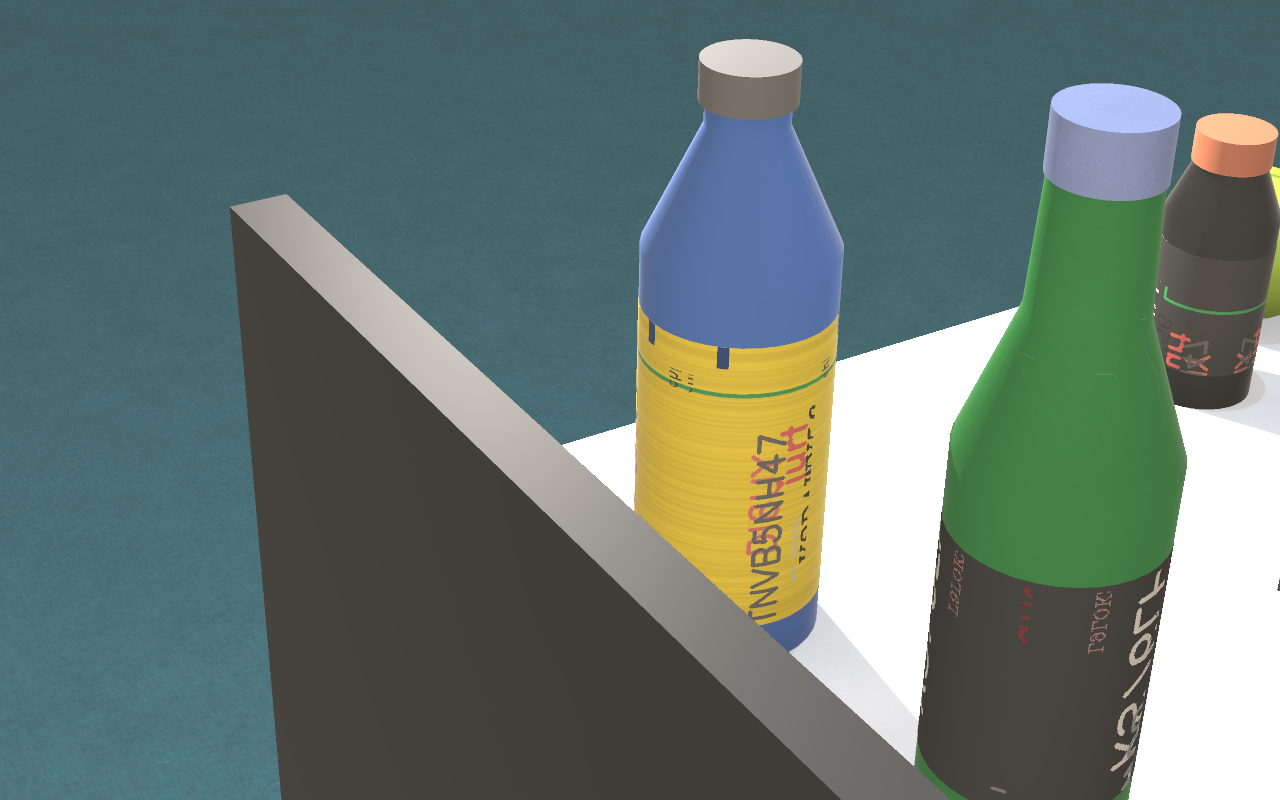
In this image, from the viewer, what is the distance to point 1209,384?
32.61 inches

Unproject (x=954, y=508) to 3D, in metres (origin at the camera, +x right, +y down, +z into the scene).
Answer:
(0.080, 0.028, 0.544)

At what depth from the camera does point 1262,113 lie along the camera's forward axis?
11.198 ft

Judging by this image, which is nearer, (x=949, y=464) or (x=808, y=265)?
(x=949, y=464)

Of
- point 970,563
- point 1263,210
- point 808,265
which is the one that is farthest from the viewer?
point 1263,210

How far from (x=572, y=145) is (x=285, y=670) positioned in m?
2.526

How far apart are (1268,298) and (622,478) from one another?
287 mm

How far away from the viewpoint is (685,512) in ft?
2.173

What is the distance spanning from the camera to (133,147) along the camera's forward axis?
321.6 cm

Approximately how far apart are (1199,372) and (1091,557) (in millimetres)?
323

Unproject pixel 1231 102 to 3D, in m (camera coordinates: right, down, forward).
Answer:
(0.960, -0.483, 3.451)

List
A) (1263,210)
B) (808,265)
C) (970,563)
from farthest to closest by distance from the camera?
(1263,210), (808,265), (970,563)

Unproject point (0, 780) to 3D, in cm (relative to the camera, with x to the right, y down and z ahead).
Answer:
(-59.3, 35.3, 197.3)

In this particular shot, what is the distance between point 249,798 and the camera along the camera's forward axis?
195.8 cm

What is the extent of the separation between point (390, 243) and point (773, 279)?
2.371 meters

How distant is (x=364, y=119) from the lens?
332.5 cm

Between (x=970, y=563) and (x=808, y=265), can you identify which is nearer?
(x=970, y=563)

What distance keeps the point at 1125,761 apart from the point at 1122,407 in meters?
0.112

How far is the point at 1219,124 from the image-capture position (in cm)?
80.1

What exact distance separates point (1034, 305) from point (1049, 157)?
38mm

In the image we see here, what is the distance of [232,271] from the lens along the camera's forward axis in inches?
112.97

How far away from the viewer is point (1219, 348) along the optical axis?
820 millimetres
